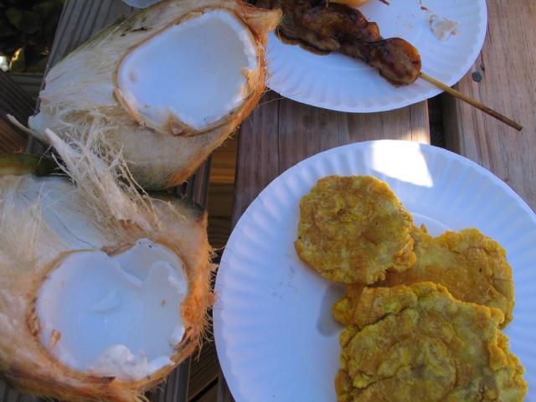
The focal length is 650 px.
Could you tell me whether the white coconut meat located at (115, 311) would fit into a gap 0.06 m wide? no
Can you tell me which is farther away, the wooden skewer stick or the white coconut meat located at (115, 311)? The wooden skewer stick lies farther out.
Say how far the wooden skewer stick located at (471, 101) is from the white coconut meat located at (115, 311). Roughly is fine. approx 0.32 m
